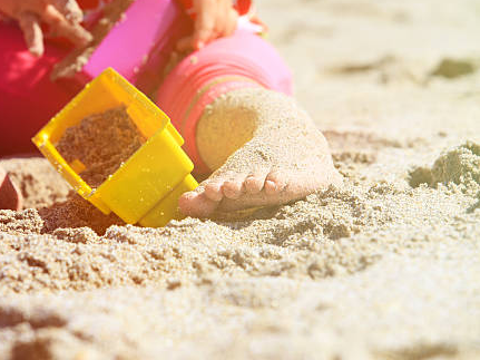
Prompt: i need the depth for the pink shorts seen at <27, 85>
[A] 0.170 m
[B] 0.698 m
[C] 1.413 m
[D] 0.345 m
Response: [B]

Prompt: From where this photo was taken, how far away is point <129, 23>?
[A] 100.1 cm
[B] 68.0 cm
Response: [B]

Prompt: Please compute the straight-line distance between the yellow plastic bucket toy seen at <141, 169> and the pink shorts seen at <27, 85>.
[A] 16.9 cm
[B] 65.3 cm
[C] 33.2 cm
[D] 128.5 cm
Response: [A]

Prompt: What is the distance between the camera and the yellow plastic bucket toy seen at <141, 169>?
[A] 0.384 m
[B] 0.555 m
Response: [B]

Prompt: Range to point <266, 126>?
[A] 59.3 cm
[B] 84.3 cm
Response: [A]

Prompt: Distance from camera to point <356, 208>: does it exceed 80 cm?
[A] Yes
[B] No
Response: [B]

